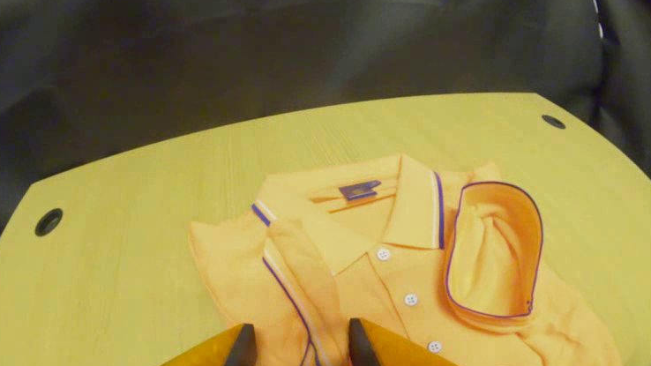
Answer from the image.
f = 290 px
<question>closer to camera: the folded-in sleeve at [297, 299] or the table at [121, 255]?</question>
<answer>The folded-in sleeve.</answer>
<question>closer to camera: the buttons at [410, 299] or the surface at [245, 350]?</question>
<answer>The surface at [245, 350].</answer>
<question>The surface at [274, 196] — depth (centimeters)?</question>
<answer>25.2 cm.</answer>
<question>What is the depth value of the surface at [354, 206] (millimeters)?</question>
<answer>247 mm.</answer>
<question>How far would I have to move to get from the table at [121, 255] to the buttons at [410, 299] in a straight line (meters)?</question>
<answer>0.261 m.</answer>
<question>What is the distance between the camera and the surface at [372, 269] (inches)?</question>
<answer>7.6 in.</answer>
